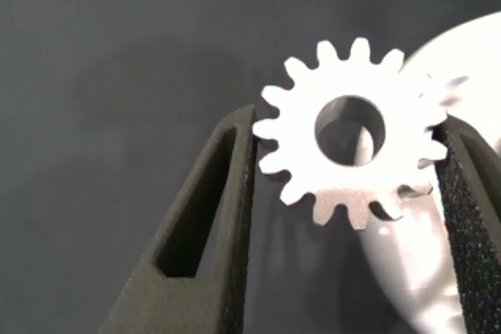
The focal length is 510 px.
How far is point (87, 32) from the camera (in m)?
0.211
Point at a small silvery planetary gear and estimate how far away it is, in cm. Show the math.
Pixel: (353, 89)
Edges: (286, 60), (402, 196)
Span in pixels = sqrt((402 - 286)^2 + (196 - 60)^2) = 179 px
Physical span ≈ 3.8 cm
Depth = focal length * physical span / span in pixels = 510 * 3.8 / 179 = 10.8 cm
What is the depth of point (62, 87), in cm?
20.6
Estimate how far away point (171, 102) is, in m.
0.203
